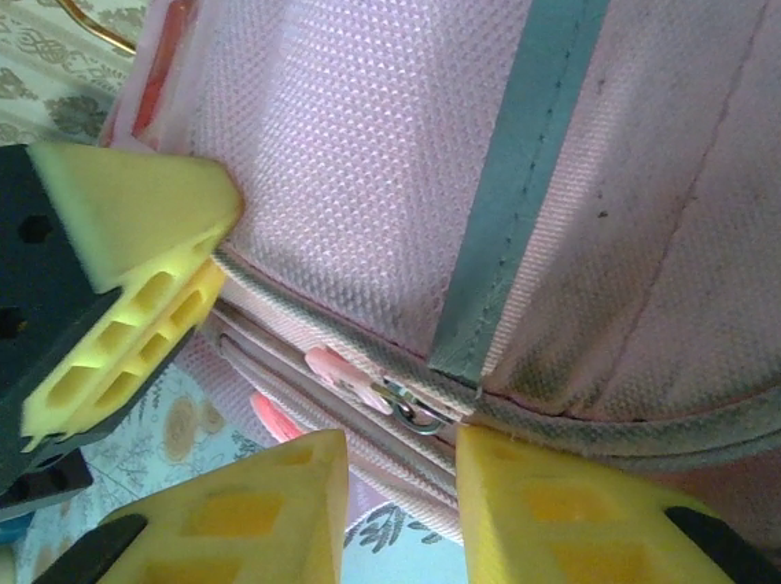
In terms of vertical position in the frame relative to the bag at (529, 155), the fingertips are further down.
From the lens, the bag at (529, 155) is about 8.6 cm away.
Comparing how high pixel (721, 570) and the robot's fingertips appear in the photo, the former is lower.
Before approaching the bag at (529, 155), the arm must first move 2.0 cm right and 5.0 cm up.
